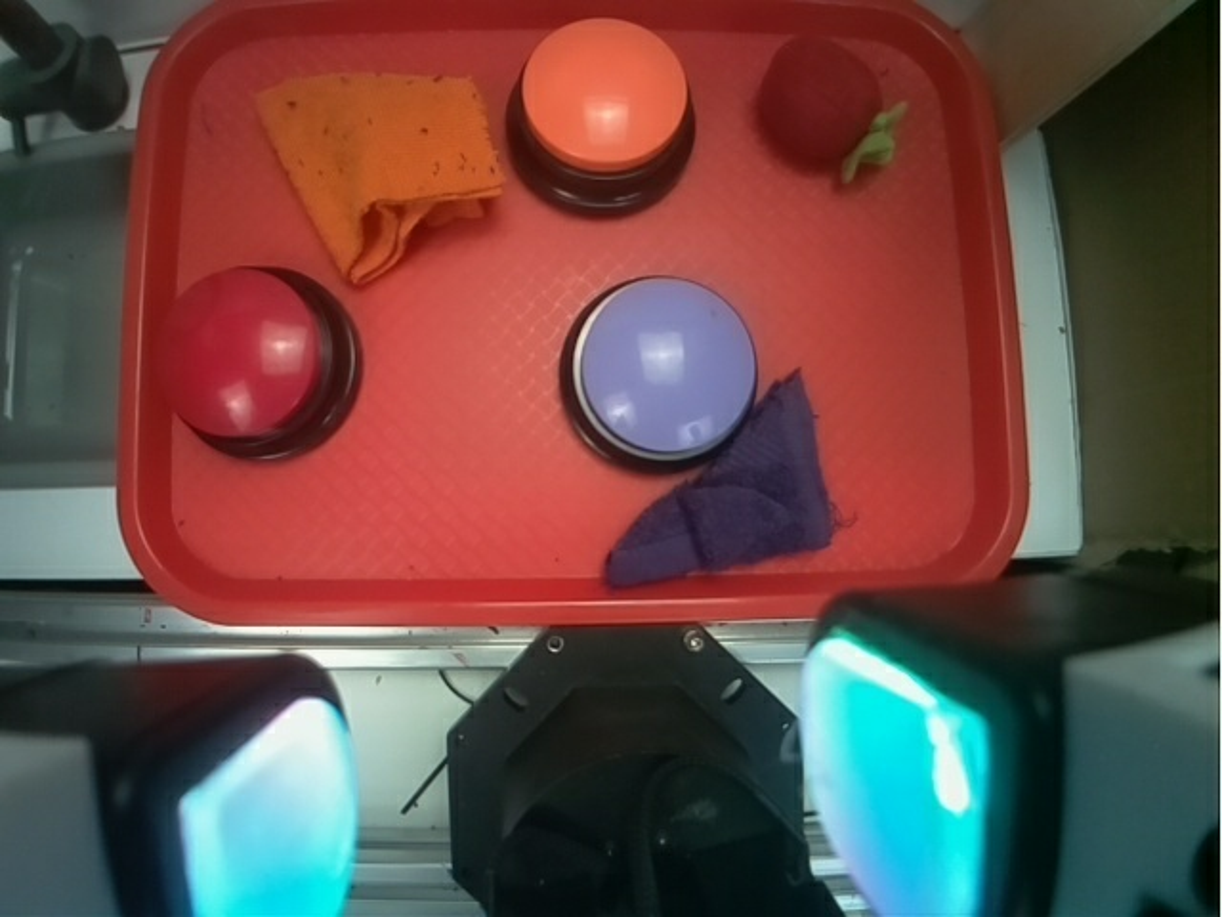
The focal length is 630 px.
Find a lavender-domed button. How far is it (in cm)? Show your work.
Pixel: (667, 369)
Edges: (571, 369), (757, 369)
Size in pixels = 757 - 571 = 186 px
Actual size ≈ 8.0 cm
Depth = focal length · actual size / size in pixels = 630 · 8.0 / 186 = 27.1 cm
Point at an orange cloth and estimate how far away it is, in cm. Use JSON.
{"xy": [382, 157], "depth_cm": 26.3}
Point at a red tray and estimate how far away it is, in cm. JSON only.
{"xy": [478, 554], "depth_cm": 29.4}
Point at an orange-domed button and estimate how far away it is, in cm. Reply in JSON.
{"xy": [606, 109], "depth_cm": 27.5}
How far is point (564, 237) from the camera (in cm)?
30.4
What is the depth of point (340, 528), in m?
0.294
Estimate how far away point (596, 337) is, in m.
0.271
